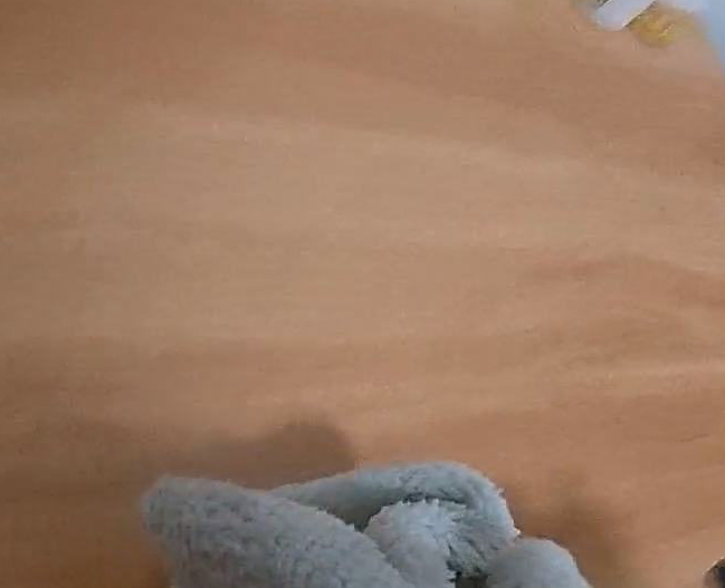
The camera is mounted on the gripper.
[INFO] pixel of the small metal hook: no small metal hook visible
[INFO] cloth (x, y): (346, 567)
